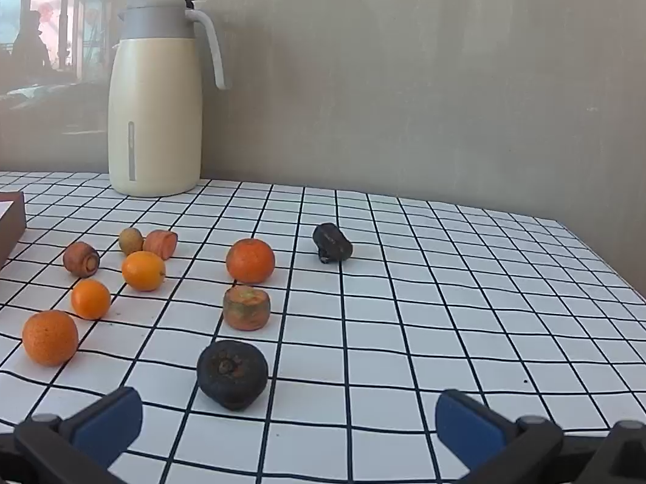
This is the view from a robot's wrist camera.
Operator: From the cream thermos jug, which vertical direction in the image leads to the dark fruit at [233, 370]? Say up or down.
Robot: Down
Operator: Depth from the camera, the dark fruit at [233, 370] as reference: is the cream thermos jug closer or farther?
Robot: Farther
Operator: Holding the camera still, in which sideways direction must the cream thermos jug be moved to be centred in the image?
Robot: Right
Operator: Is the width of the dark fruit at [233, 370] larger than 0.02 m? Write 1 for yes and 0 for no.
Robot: 1
